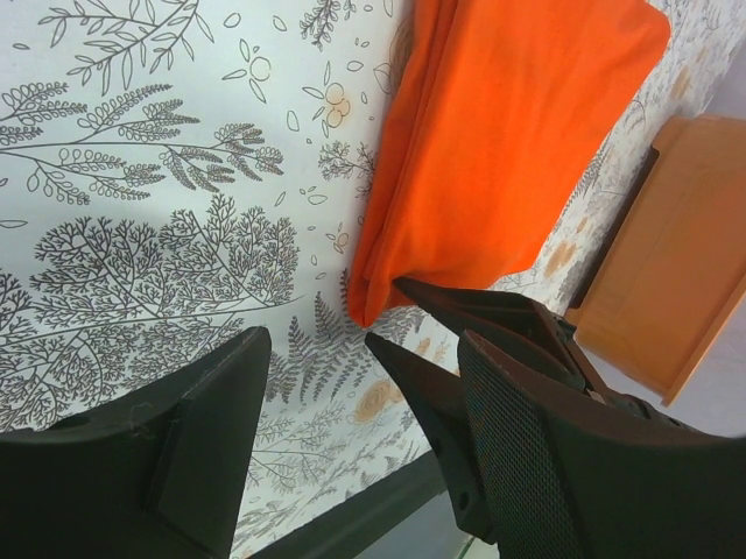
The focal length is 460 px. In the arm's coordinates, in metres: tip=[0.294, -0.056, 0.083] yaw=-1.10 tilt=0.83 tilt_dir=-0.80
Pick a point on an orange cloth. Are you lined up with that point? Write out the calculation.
Orange cloth: at (516, 87)
Going straight down, the gripper lands at: (238, 253)
Error right in the picture ≈ 0.156 m
Error up in the picture ≈ 0.043 m
Picture right, in the arm's axes = (cos(yaw), sin(yaw)) = (cos(-1.10), sin(-1.10)) = (0.454, -0.891)
Picture up, in the arm's axes = (-sin(yaw), cos(yaw)) = (0.891, 0.454)
Move = error right × picture right + error up × picture up = 0.156 × (0.454, -0.891) + 0.043 × (0.891, 0.454) = (0.109, -0.119) m
New position = tip + move = (0.294, -0.056) + (0.109, -0.119) = (0.403, -0.175) m
Length of the move = √(0.109² + (-0.119)²) = 0.161 m
Lined up (within 0.02 m)? 0.161 ≥ 0.02, so no
